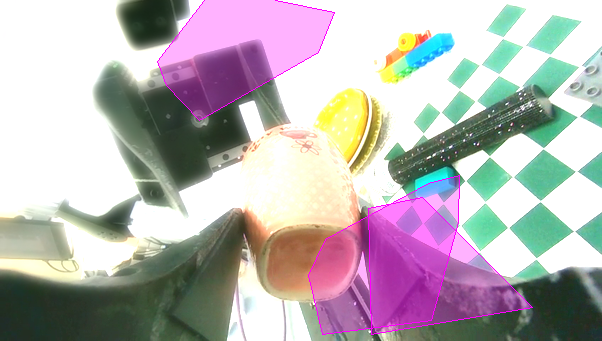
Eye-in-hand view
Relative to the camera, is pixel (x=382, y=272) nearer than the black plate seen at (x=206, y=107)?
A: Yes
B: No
A: Yes
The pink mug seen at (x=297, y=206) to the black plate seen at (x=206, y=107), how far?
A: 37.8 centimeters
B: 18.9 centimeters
B: 18.9 centimeters
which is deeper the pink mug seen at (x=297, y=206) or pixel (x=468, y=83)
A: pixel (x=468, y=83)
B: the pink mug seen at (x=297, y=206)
A: pixel (x=468, y=83)
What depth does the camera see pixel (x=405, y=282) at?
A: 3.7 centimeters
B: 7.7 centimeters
B: 7.7 centimeters
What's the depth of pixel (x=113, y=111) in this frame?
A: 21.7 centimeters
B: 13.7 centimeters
A: 21.7 centimeters
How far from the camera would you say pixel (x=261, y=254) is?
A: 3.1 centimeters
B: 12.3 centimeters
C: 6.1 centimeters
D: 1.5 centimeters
B: 12.3 centimeters
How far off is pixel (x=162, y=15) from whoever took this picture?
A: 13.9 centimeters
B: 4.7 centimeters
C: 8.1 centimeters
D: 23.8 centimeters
D: 23.8 centimeters
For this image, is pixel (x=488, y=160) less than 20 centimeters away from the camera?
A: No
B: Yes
A: No
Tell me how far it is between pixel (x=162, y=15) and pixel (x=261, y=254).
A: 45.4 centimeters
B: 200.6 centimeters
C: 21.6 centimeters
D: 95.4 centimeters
C: 21.6 centimeters
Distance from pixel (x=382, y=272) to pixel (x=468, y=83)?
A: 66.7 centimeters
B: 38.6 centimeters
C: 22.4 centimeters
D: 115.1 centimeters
B: 38.6 centimeters
